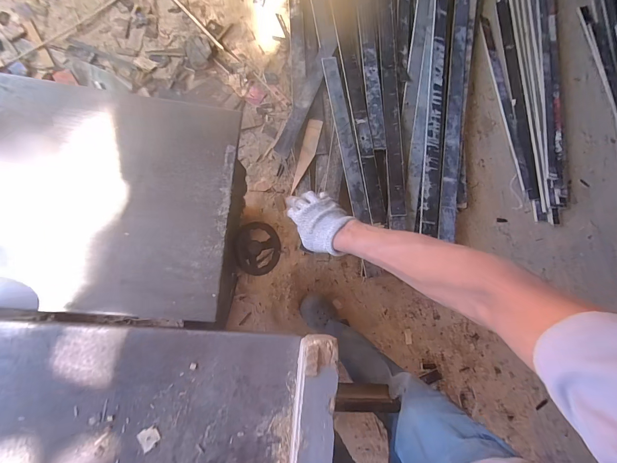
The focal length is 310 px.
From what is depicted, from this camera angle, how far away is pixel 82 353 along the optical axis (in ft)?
1.656

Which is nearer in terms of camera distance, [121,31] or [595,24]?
[121,31]

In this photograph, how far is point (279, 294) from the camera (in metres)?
1.220

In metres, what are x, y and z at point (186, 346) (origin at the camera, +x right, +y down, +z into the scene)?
(-0.207, 0.196, 0.526)

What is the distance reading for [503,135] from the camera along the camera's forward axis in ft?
5.017

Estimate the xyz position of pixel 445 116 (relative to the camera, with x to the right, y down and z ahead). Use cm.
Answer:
(61.2, -51.3, 138.5)

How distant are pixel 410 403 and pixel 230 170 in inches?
21.62

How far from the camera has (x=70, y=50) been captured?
1234 mm

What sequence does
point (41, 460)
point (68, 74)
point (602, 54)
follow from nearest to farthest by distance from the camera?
point (41, 460)
point (68, 74)
point (602, 54)

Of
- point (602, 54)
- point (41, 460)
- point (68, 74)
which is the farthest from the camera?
point (602, 54)

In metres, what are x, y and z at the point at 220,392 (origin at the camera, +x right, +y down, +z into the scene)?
(-0.149, 0.273, 0.525)

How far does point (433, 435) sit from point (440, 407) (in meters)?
0.055

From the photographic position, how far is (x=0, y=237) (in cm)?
54.6

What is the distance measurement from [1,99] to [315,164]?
99.2 centimetres

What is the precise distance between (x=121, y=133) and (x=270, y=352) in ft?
1.548

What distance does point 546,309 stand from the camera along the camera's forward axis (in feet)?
0.802

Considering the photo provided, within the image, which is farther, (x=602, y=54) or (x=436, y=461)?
(x=602, y=54)

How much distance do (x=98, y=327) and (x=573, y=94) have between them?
2.223m

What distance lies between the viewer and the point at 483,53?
59.98 inches

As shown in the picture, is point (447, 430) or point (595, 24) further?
point (595, 24)

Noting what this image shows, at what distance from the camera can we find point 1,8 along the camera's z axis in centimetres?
117.8

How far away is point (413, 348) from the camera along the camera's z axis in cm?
138.2

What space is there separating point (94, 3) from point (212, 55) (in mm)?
507
